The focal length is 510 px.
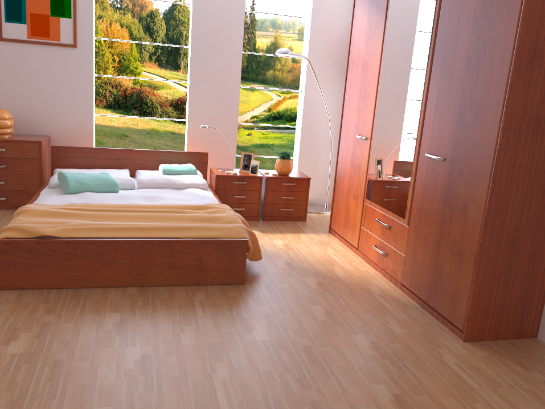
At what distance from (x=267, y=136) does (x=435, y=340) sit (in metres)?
4.97

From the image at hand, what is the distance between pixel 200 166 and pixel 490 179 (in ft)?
9.94

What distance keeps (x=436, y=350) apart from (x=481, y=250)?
21.7 inches

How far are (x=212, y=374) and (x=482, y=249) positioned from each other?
146 centimetres

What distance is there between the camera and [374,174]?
12.1 ft

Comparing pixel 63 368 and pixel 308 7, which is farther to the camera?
pixel 308 7

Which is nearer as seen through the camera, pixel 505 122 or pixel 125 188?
pixel 505 122

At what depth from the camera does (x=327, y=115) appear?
5398 mm

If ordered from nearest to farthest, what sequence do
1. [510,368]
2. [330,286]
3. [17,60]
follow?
[510,368] → [330,286] → [17,60]

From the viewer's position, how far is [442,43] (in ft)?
9.54

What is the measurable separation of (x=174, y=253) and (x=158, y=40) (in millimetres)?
4572

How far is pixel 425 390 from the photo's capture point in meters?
2.19

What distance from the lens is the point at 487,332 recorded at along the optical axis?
2682 millimetres

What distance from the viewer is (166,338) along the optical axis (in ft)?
8.03

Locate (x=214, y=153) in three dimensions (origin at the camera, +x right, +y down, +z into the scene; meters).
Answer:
(-0.60, -0.52, 5.19)

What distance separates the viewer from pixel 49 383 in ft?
6.63

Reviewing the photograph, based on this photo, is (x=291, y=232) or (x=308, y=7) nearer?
(x=291, y=232)

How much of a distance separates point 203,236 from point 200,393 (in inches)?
47.7

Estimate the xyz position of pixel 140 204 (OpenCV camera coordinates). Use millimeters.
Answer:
(-933, 2, 3575)

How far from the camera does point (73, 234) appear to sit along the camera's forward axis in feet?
9.56

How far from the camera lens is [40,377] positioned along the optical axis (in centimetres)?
206

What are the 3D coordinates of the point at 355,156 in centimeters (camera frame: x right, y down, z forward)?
(66, -38, 403)

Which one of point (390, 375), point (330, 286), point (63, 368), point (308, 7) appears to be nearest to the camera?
point (63, 368)
